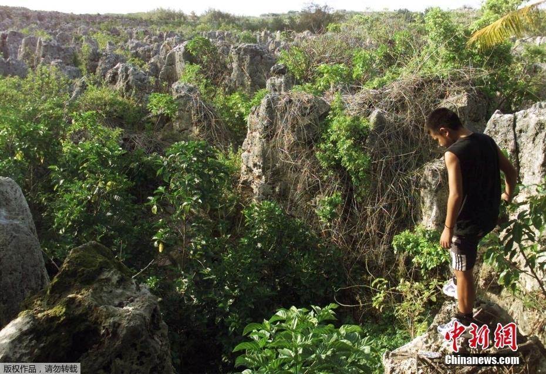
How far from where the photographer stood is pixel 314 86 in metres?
8.55

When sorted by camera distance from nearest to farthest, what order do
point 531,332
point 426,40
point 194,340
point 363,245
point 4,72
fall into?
point 531,332 → point 194,340 → point 363,245 → point 426,40 → point 4,72

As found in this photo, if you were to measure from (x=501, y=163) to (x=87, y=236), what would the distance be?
4.31 meters

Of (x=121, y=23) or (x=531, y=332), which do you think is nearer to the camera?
(x=531, y=332)

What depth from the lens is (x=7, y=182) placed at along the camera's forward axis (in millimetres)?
4691

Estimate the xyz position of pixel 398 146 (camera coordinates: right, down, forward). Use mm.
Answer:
(1713, -551, 6867)

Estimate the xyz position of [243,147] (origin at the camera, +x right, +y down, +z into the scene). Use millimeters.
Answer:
(-445, -612, 7734)

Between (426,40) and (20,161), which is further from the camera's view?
(426,40)

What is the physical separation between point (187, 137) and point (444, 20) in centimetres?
457

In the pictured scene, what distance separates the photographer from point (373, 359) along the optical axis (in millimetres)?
3258

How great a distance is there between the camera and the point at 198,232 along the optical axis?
580cm

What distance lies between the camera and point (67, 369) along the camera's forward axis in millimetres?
2936

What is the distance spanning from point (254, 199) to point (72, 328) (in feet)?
14.2

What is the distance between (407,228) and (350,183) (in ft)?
3.25

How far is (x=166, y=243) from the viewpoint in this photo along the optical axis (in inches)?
225

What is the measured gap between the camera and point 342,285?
6.25 metres

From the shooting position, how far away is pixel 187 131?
8.97m

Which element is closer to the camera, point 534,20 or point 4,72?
point 534,20

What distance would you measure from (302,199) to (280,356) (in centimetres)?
406

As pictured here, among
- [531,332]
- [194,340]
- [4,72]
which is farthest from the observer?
[4,72]

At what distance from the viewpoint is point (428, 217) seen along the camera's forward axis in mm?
6352

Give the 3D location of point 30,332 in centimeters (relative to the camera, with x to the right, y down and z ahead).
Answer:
(-140, 84, 292)

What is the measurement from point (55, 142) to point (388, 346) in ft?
16.2
